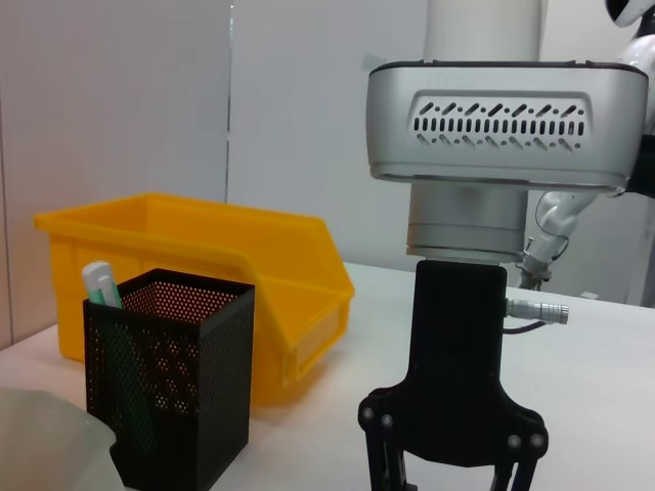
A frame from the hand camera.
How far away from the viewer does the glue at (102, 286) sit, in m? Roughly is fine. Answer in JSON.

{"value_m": 0.34}

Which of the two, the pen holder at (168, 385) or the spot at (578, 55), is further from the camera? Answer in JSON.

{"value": "spot at (578, 55)"}

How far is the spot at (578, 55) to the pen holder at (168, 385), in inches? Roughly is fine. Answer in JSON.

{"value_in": 95}

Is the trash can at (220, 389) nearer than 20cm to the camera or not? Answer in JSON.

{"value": false}

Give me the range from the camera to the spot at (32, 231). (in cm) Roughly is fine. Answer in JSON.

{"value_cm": 55}

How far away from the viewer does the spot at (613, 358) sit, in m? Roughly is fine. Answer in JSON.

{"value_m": 0.59}

